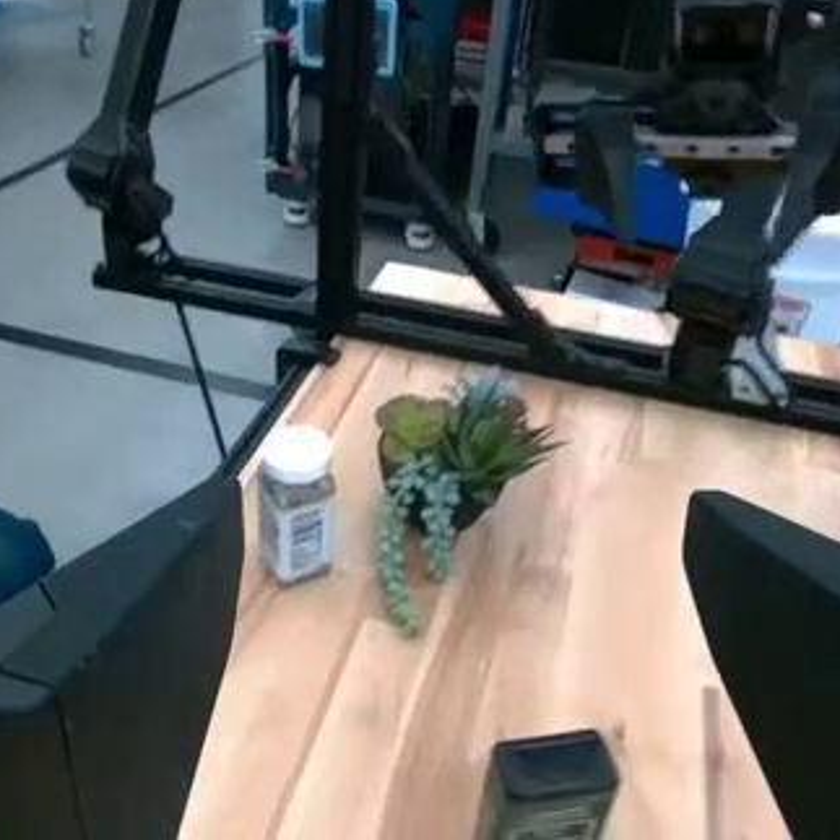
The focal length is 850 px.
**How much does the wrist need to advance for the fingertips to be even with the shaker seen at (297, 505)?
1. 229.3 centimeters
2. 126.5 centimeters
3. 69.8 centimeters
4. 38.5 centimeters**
4. 38.5 centimeters

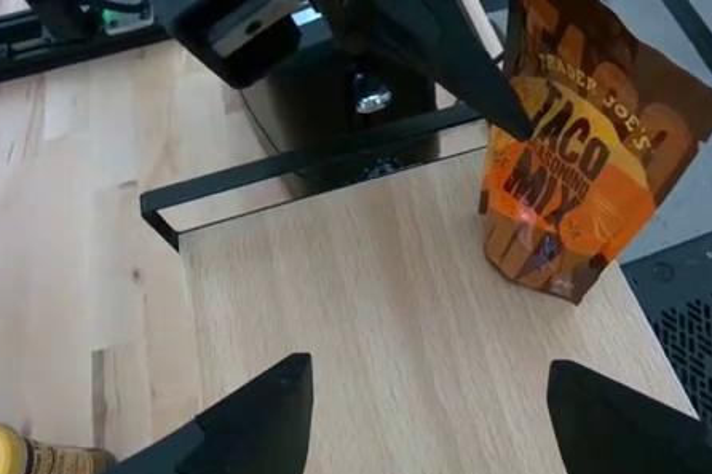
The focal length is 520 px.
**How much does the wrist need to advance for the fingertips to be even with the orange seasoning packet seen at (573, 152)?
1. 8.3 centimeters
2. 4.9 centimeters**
1. 8.3 centimeters

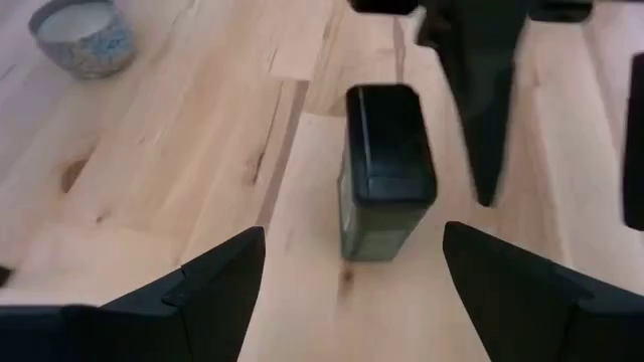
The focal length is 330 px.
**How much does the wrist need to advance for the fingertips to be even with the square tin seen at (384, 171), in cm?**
1.7 centimeters.

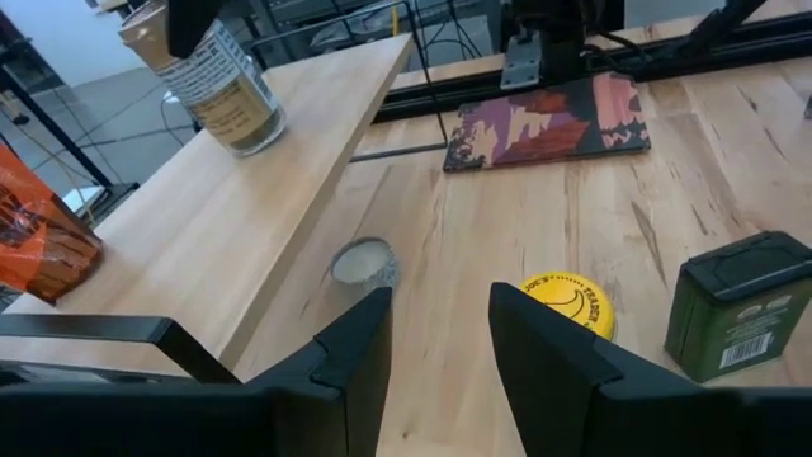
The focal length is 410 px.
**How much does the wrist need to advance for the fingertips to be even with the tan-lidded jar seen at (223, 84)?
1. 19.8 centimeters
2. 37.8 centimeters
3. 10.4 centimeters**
1. 19.8 centimeters

